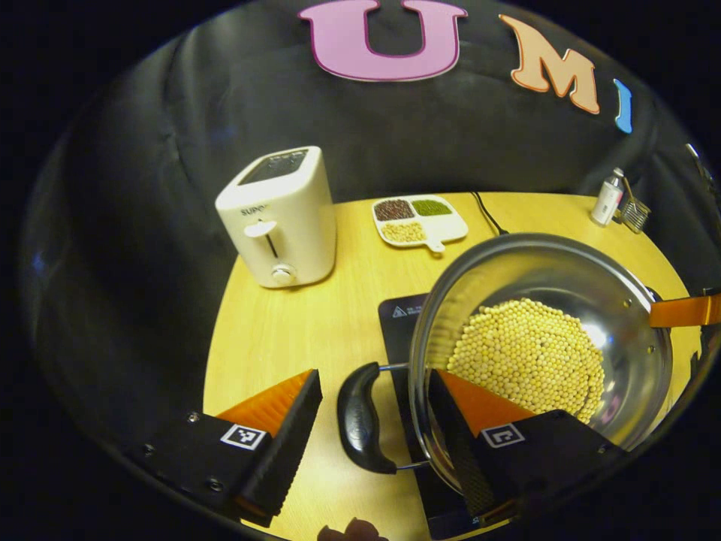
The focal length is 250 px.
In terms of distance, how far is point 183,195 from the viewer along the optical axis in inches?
15.69

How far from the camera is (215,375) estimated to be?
243 mm

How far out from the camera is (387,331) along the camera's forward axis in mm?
233

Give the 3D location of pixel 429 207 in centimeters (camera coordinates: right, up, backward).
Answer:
(13.3, 13.8, -43.5)

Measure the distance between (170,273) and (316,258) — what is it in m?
0.348

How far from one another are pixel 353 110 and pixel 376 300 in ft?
1.245

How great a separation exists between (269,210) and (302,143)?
259 millimetres

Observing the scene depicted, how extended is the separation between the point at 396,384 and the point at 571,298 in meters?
0.213

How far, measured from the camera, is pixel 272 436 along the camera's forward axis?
70mm

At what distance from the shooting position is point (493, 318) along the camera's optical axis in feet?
0.653

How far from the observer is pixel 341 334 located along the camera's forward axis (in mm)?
277

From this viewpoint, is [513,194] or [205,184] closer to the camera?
[205,184]

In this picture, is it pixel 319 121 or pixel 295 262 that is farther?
pixel 319 121

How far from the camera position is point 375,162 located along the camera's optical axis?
0.441 meters

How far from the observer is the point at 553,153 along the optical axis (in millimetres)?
390

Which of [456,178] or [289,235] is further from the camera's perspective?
[456,178]

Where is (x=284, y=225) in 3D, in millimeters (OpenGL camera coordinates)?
(-87, 58, -258)
